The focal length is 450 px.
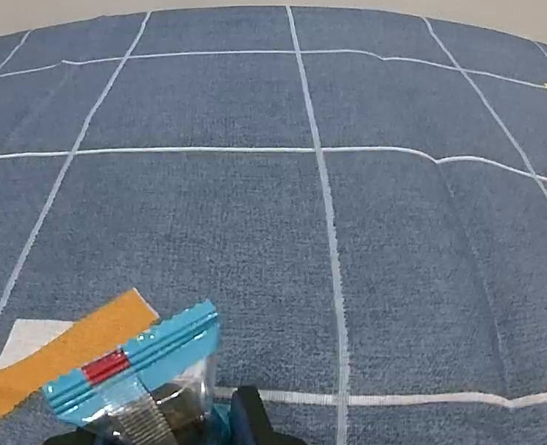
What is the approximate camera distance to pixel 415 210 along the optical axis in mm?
189

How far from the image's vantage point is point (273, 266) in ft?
0.540

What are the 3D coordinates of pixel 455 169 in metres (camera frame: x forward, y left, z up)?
(0.213, -0.092, 0.028)

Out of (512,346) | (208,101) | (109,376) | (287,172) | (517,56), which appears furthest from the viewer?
(517,56)

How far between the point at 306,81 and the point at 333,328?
177 millimetres

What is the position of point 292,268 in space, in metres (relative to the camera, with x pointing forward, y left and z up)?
(0.164, -0.007, -0.017)

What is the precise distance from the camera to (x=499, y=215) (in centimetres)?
19.1

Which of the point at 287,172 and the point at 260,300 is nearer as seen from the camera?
the point at 260,300

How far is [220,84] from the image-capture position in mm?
271

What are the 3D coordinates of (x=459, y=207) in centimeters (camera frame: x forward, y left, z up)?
(19.2, -8.5, 0.8)

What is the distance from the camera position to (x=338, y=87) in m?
0.269

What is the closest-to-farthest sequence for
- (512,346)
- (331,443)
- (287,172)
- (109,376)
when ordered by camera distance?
1. (109,376)
2. (331,443)
3. (512,346)
4. (287,172)

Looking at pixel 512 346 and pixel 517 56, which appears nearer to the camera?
pixel 512 346

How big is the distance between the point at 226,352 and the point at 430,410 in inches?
2.65

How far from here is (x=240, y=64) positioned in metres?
0.292

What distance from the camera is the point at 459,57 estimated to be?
322mm

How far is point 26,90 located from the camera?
28.3cm

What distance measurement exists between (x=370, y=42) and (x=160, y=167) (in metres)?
0.212

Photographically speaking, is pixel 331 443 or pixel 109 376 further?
pixel 331 443

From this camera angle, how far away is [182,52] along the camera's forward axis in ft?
1.018

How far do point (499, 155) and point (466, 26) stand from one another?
0.229m

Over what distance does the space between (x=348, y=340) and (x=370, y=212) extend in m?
0.064

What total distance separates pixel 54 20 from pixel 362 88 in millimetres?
317
